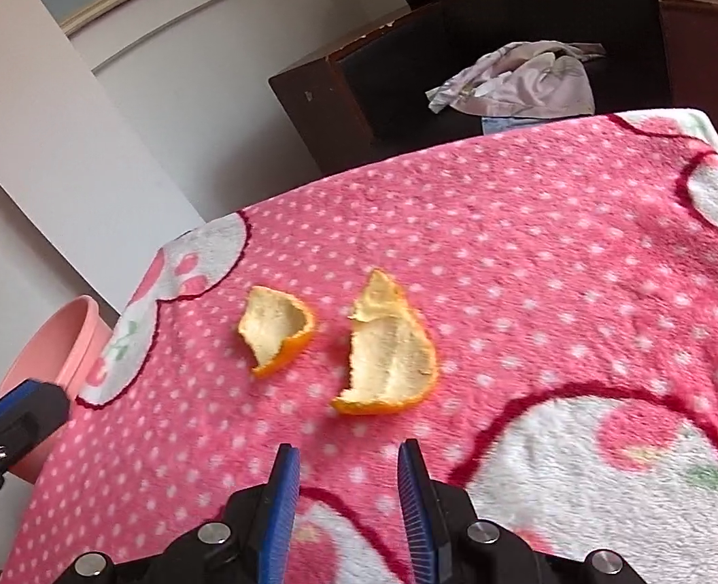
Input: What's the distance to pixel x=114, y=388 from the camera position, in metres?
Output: 0.291
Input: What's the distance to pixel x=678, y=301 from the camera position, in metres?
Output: 0.144
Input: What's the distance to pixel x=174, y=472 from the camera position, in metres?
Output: 0.200
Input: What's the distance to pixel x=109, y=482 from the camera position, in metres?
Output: 0.216
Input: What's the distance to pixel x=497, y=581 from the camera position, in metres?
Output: 0.058
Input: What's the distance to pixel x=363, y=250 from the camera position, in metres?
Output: 0.267
